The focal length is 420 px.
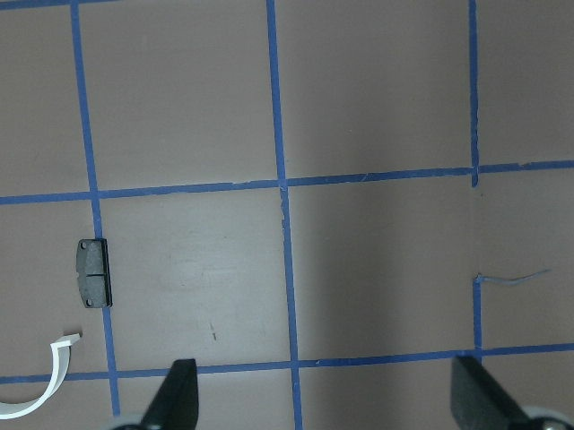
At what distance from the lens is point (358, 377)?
54.5cm

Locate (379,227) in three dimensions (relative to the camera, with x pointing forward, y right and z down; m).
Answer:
(0.527, 0.115, 0.014)

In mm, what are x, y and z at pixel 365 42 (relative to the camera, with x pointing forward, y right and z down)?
(505, 92, -212)

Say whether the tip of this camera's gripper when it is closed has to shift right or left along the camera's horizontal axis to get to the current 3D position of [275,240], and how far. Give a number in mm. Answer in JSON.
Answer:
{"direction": "left", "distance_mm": 30}

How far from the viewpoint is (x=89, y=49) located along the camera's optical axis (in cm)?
50.6

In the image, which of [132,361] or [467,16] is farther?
[132,361]

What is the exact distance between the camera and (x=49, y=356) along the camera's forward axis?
21.39 inches

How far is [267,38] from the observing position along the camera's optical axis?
1.655 feet

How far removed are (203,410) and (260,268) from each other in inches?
8.14

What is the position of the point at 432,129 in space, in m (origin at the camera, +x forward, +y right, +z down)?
(0.515, 0.178, -0.108)

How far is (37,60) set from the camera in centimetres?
50.7

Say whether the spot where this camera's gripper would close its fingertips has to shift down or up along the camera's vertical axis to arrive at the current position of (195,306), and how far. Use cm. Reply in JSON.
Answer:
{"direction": "down", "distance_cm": 5.9}

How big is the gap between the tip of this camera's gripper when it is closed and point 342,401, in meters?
0.435

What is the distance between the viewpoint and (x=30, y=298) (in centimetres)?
53.6

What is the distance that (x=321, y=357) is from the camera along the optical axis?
54.3 centimetres

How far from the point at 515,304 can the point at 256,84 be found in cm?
43.2

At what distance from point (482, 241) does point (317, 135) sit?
0.817 ft

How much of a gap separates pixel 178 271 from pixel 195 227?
0.204 feet

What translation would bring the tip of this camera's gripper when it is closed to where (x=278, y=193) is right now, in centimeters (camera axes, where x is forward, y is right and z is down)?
(36.3, -2.6, -8.6)

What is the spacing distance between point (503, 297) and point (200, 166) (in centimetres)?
42.2

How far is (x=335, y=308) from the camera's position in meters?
0.537

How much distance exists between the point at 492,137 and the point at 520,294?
205mm

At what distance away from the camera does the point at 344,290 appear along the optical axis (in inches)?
21.04

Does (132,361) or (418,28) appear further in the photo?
(132,361)
